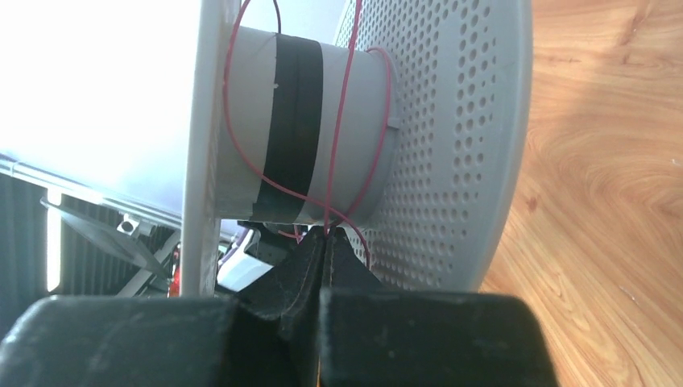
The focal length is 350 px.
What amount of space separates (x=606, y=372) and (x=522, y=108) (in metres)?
0.233

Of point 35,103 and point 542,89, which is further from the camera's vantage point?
point 35,103

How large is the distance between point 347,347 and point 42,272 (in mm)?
4022

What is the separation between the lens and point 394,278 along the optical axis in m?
0.115

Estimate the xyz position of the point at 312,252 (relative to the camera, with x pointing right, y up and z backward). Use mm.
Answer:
(-8, -19, -107)

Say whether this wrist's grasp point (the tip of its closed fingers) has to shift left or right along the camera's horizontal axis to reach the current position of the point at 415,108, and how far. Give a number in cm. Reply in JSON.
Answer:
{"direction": "right", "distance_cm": 3.0}

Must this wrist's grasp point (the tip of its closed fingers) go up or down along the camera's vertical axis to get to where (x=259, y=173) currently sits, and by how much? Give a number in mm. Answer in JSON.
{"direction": "up", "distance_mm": 24}

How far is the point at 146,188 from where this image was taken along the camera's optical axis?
0.803 m

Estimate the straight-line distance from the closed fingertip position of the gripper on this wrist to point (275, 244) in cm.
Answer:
27.6

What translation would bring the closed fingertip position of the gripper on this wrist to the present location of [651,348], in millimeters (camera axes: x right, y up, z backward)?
(183, -71, -45)

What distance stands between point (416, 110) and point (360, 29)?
78 mm

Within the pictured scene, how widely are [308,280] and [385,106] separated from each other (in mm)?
70

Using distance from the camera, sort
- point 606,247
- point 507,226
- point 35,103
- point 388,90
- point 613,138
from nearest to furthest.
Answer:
1. point 388,90
2. point 606,247
3. point 613,138
4. point 507,226
5. point 35,103

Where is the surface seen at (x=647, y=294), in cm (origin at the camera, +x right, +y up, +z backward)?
(18.6, -6.2, -20.5)

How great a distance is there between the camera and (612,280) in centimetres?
22.9

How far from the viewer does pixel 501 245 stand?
36.2cm

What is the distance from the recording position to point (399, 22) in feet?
0.413

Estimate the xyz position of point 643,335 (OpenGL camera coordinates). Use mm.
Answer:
(178, -84, -200)

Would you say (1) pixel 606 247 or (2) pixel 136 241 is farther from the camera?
(2) pixel 136 241

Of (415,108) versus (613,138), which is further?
(613,138)

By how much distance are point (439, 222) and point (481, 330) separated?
0.063m

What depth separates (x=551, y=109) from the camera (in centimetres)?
35.8

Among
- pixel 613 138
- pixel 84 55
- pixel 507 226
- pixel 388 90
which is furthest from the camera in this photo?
pixel 84 55

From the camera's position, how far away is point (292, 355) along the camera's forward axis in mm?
61

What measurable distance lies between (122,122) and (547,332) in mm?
830

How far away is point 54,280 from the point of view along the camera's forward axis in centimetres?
319.9

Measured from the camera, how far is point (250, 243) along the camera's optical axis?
1.408 ft
